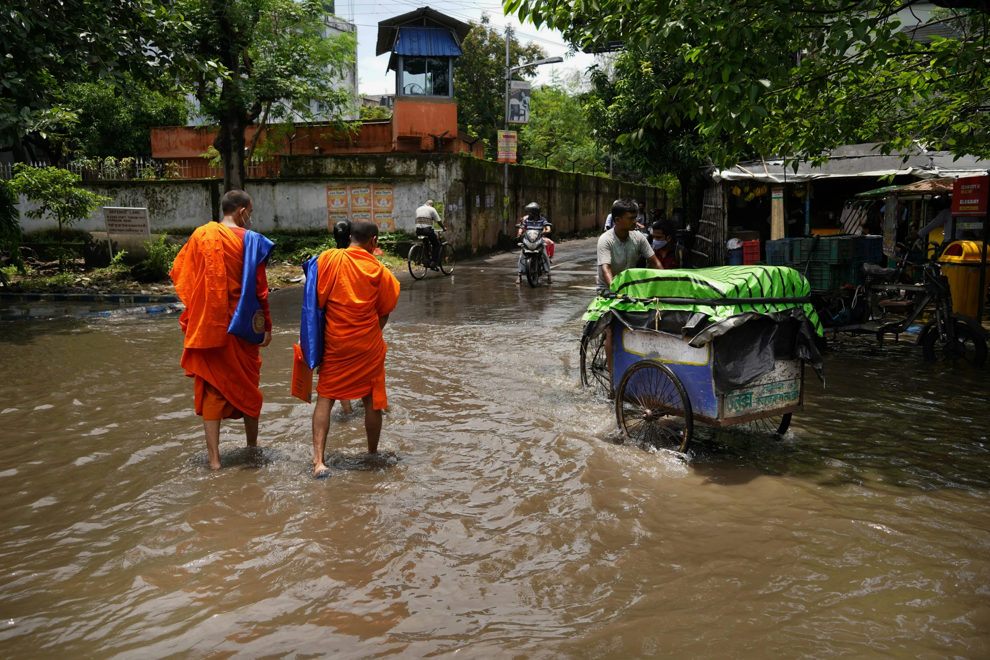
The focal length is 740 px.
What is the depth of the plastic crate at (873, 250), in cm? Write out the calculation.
Edge pixels: (873, 234), (874, 263)
Physical size ≈ 34.6 cm
Apparent size = sqrt((874 - 873)^2 + (263 - 234)^2) = 29 px
Distance = focal length * physical size / apparent size = 740 * 34.6 / 29 = 882.9 cm
